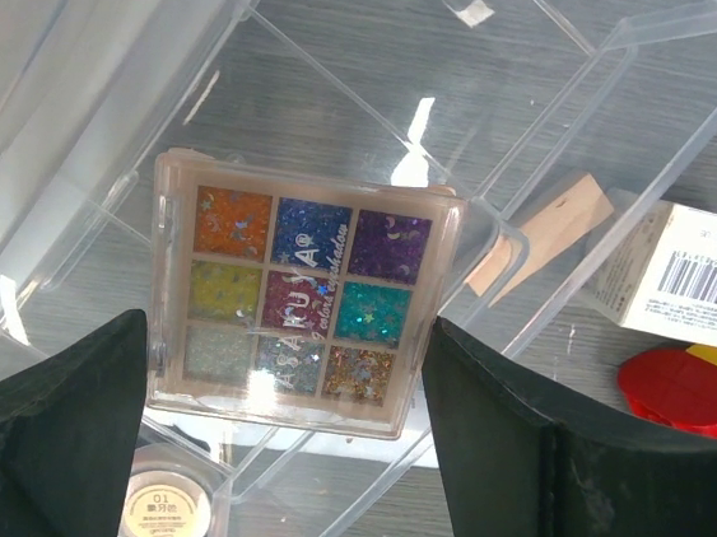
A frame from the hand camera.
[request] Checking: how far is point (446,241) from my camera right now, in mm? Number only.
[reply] 134
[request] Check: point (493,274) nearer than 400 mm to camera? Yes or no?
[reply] yes
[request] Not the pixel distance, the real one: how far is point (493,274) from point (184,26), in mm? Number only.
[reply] 179
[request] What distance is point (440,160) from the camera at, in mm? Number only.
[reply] 267
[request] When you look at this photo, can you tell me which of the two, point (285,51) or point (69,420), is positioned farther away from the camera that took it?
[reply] point (285,51)
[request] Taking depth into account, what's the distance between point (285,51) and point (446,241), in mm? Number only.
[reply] 149
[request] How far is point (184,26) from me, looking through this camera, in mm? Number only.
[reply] 165
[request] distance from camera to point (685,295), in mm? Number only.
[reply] 253
